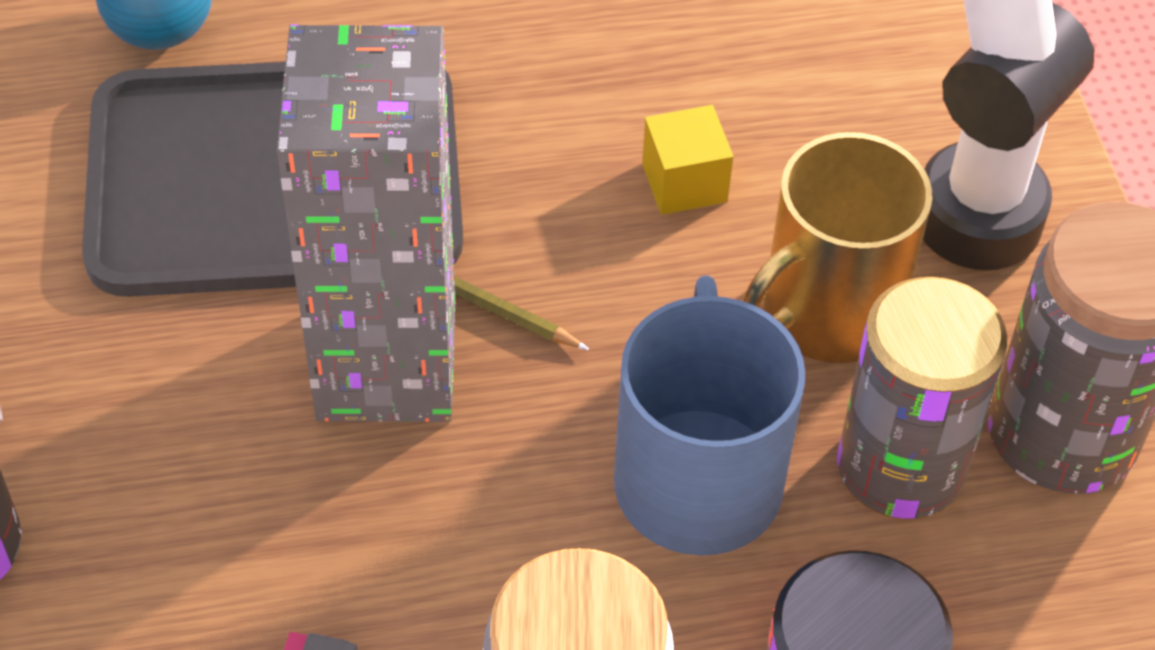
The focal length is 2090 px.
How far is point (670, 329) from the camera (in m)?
1.021
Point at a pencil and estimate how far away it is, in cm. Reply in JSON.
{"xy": [514, 313], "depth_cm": 111.4}
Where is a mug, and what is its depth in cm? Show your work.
Location: (706, 395)
Opposite edges: (678, 551), (727, 298)
Size in pixels = √((727 − 678)² + (551 − 298)²) = 258 px
Actual size ≈ 13.0 cm
Distance = focal length × actual size ÷ size in pixels = 2090 × 13.0 ÷ 258 = 105.3 cm
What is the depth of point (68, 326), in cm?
111.5
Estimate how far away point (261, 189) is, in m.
1.170
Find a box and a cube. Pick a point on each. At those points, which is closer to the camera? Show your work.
Box: at (371, 218), depth ≈ 94.9 cm
Cube: at (687, 159), depth ≈ 114.2 cm
Comparison: 94.9 < 114.2
Closer to the camera: box
